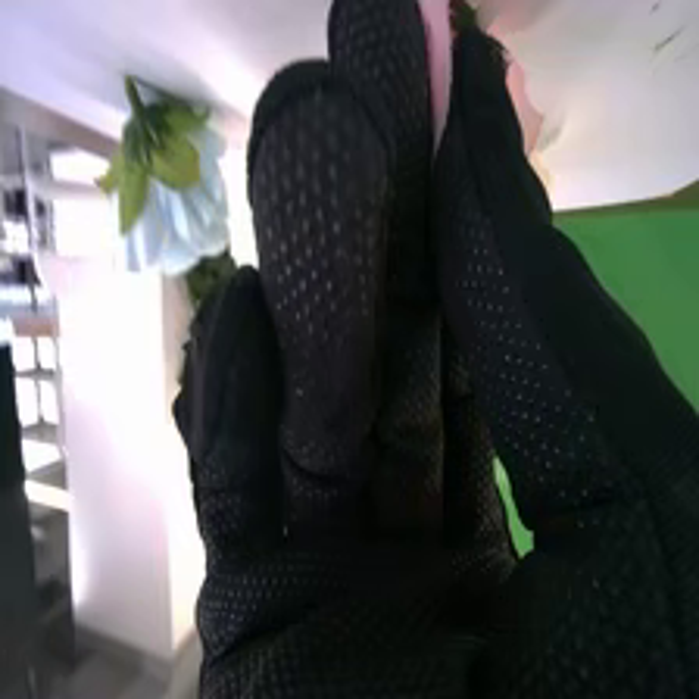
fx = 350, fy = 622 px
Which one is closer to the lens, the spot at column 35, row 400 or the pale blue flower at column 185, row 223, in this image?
the pale blue flower at column 185, row 223
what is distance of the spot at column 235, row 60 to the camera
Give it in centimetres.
approx. 11.0 cm
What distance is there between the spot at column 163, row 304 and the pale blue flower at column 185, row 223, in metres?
approx. 3.006 m
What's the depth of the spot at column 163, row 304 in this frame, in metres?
approx. 2.765 m
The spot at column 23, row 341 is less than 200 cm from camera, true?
no
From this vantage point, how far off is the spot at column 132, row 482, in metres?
approx. 2.836 m
